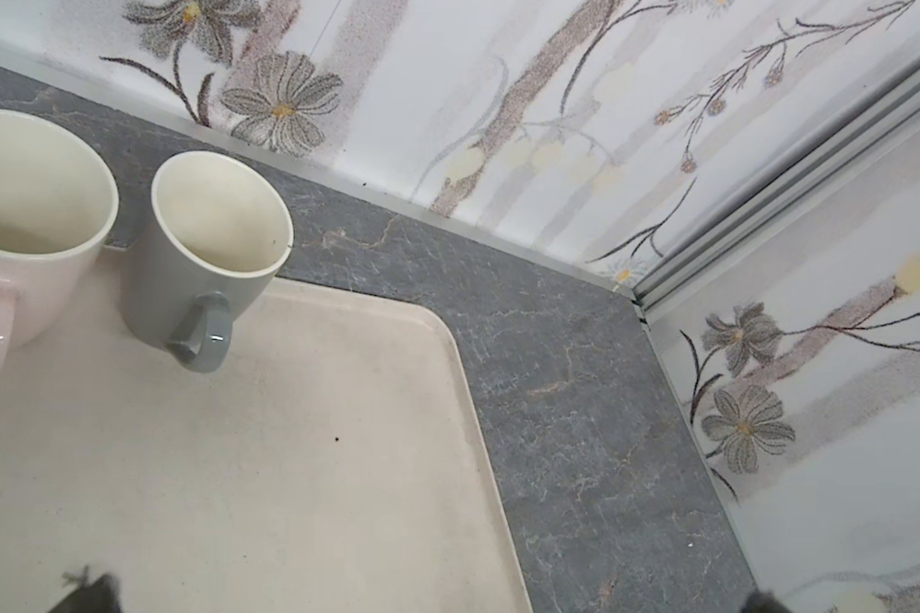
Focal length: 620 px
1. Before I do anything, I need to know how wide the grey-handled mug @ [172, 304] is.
0.065 meters
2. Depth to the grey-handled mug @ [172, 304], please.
0.331 meters
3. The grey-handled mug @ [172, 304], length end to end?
0.112 meters
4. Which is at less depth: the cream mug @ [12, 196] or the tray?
The cream mug
